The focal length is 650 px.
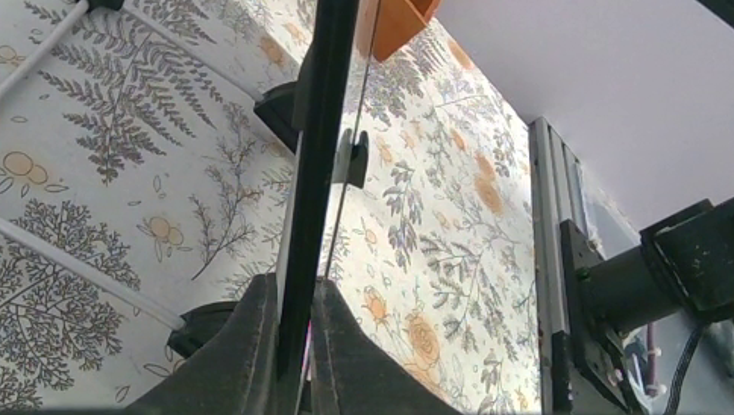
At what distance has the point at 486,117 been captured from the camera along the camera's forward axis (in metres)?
0.694

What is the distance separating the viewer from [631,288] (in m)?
0.561

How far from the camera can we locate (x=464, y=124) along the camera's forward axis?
632 mm

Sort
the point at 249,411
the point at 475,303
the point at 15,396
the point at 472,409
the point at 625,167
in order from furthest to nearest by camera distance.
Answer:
the point at 625,167
the point at 475,303
the point at 472,409
the point at 15,396
the point at 249,411

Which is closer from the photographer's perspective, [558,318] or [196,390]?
[196,390]

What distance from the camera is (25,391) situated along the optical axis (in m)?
0.191

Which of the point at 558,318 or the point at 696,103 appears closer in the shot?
the point at 558,318

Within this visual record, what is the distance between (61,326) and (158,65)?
15.7cm

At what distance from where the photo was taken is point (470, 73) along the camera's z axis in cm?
73.4

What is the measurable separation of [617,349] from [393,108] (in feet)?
0.911

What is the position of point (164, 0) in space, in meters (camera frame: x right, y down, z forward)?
(-0.114, -0.116, 0.355)

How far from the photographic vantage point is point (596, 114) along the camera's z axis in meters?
0.836

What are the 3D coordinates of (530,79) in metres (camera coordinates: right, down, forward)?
(0.198, -0.158, 0.823)

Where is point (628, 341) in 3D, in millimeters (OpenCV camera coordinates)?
(238, 123, 619)

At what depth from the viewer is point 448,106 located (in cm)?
62.2

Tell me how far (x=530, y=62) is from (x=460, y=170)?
0.314 metres

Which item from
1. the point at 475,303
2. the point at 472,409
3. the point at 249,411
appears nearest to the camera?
the point at 249,411

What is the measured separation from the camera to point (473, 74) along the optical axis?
743mm

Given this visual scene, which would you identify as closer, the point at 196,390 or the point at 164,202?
the point at 196,390

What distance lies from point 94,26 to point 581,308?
43.6 centimetres

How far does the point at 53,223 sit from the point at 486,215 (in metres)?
0.383

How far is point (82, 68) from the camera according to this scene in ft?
0.916
